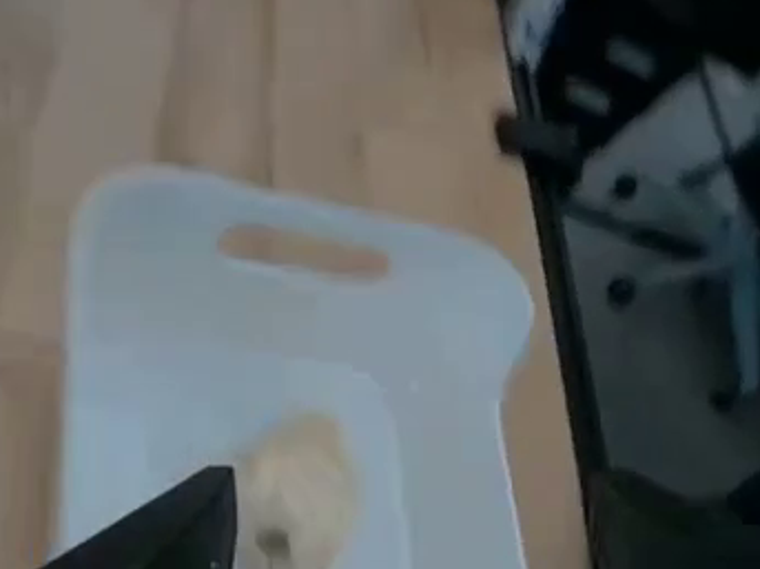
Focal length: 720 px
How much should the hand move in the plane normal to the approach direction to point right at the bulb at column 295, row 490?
The in-plane displacement from the gripper axis to the bulb at column 295, row 490 amounts to 2.8 cm left and 4.5 cm down.
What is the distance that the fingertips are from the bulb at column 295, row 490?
The bulb at column 295, row 490 sits 10.3 cm from the gripper's fingertips.
